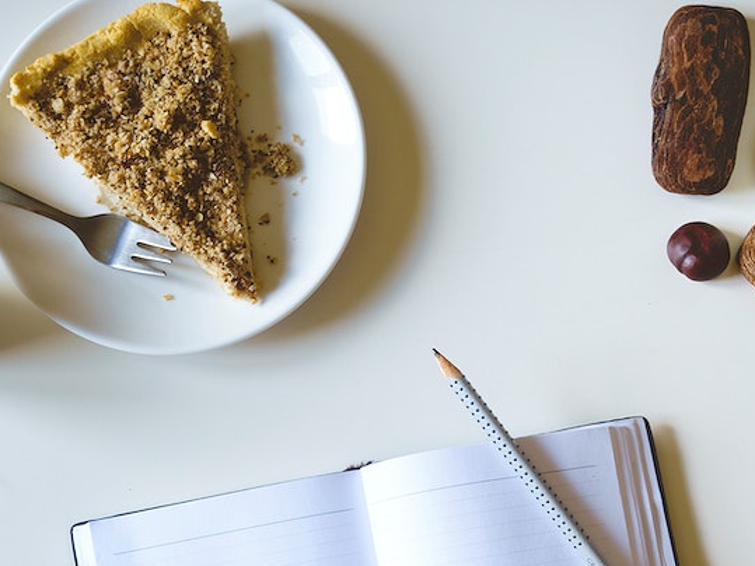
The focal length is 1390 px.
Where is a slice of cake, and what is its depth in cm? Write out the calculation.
Pixel: (154, 129)
Opposite edges: (97, 31), (258, 297)
Apparent size = sqrt((258 - 97)^2 + (297 - 31)^2) = 311 px
Real size: about 14.0 cm
Depth = focal length * real size / apparent size = 1390 * 14.0 / 311 = 62.6 cm
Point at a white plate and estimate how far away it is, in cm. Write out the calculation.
Pixel: (275, 206)
Opposite edges: (13, 276), (349, 88)
Apparent size = sqrt((349 - 13)^2 + (276 - 88)^2) = 385 px
Real size: about 17.7 cm
Depth = focal length * real size / apparent size = 1390 * 17.7 / 385 = 63.9 cm
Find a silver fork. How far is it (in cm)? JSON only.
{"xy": [90, 229], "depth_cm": 62.7}
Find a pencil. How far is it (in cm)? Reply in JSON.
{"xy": [556, 510], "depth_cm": 60.4}
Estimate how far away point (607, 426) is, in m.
0.63
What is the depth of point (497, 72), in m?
0.66
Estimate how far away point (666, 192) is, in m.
0.65
